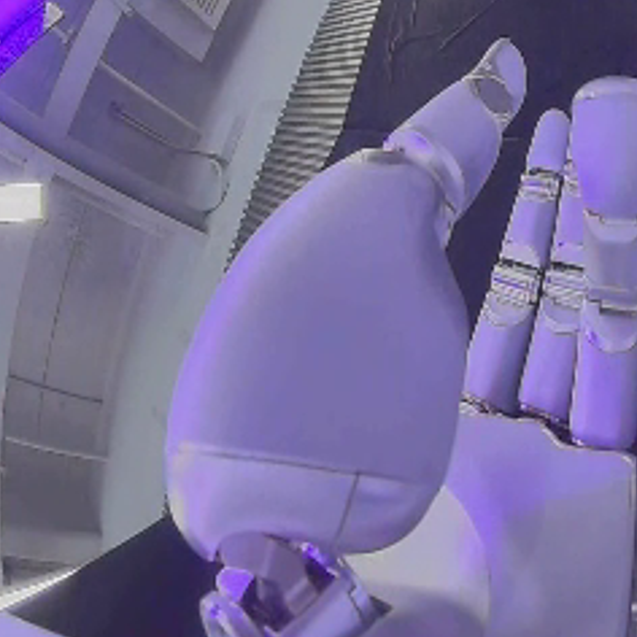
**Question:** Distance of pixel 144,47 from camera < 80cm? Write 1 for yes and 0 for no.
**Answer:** 0

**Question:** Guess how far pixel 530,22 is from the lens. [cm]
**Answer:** Its depth is about 66.0cm.

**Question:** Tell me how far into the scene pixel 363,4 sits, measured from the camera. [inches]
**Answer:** It's roughly 47.6in from the lens.

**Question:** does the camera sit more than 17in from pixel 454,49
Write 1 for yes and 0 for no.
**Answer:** 1

